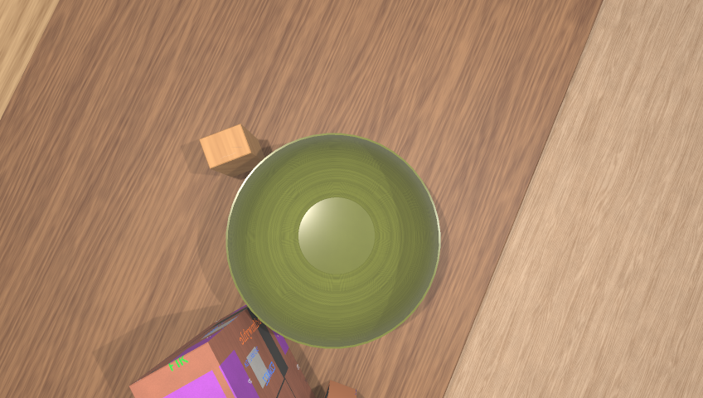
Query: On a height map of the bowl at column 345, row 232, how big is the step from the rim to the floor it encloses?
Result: 8.9 cm
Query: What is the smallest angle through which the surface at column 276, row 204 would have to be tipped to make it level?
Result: 47 degrees
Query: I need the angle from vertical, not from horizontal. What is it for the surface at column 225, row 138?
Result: 90 degrees
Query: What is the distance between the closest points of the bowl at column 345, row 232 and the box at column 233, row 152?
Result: 2.0 cm
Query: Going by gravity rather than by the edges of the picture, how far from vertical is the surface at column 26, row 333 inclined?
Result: 90 degrees
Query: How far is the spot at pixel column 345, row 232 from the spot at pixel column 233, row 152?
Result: 15.1 cm
